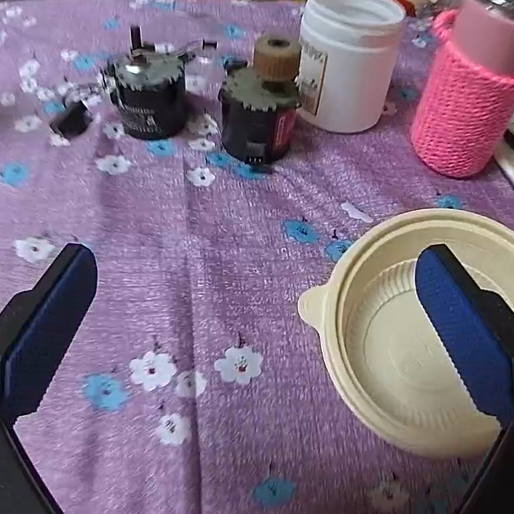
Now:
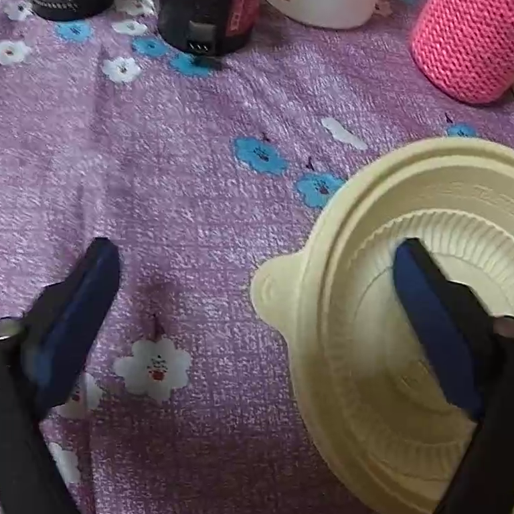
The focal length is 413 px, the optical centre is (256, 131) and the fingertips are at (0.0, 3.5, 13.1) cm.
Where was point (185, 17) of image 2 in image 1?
[243, 139]
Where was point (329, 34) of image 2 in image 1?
[347, 137]
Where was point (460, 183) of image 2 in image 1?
[437, 238]
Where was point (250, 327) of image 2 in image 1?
[299, 338]
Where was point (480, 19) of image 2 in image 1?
[454, 117]
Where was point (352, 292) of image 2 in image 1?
[366, 312]
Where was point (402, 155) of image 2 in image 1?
[390, 223]
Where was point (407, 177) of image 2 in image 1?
[393, 237]
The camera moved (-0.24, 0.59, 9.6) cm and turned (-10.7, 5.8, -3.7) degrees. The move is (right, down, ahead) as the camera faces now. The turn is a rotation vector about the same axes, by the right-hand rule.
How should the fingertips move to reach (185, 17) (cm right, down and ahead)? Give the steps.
Match in image 1: (243, 139)
Lens distortion: too large to triangulate
Depth ~ 20.6 cm
Right of the camera ~ -3.7 cm
Down from the camera ~ -5.9 cm
Offset = (right, down, depth) - fingertips = (-3.7, -5.9, 20.6) - (0.0, 3.5, 13.1) = (-3.7, -9.4, 7.5) cm
Would the fingertips close on that exact spot? no
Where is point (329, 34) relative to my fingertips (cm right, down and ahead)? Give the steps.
Match in image 1: (347, 137)
Lens distortion: too large to triangulate
Depth ~ 25.9 cm
Right of the camera ~ 4.7 cm
Down from the camera ~ -6.3 cm
Offset = (right, down, depth) - fingertips = (4.7, -6.3, 25.9) - (0.0, 3.5, 13.1) = (4.7, -9.8, 12.8) cm
Would the fingertips close on that exact spot? no
